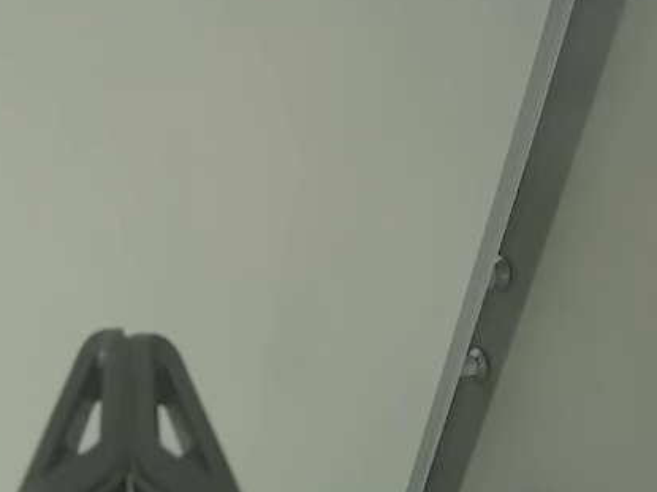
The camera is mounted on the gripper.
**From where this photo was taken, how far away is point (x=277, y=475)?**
It's 85.4 cm away.

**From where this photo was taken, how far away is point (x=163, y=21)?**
It's 60.2 cm away.

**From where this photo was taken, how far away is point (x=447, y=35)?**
It's 68.6 cm away.

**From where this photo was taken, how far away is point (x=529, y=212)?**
It's 86.2 cm away.

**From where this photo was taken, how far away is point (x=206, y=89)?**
It's 63.8 cm away.

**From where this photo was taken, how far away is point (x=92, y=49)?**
It's 59.1 cm away.

